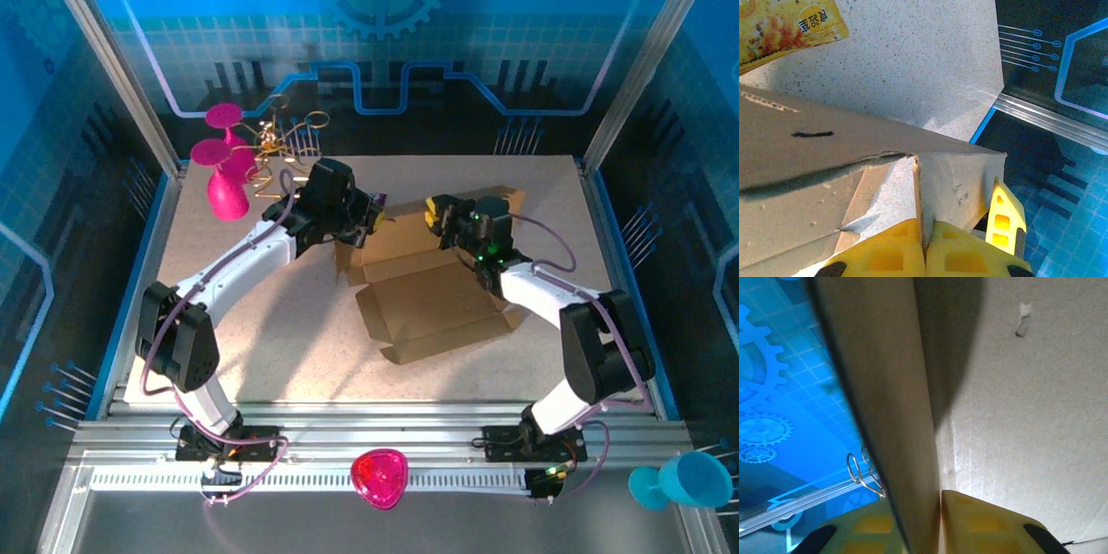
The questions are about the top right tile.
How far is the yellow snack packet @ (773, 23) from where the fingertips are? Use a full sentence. The yellow snack packet @ (773, 23) is located 7.8 in from the end effector's fingertips.
